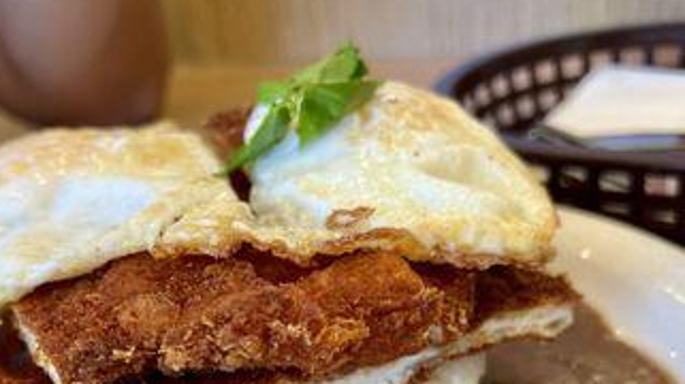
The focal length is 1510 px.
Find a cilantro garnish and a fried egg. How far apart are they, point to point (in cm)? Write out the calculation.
Cilantro garnish: at (308, 103), depth ~ 37.8 cm
Fried egg: at (69, 218), depth ~ 37.3 cm
Difference across the image ~ 6.6 cm
Depth difference = 37.8 - 37.3 = 0.5 cm
Distance = sqrt(difference across the image**2 + depth difference**2) = sqrt(6.6**2 + 0.5**2) = 6.6 cm
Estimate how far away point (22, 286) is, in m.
0.358
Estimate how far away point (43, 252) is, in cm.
36.1
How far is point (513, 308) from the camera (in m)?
0.378
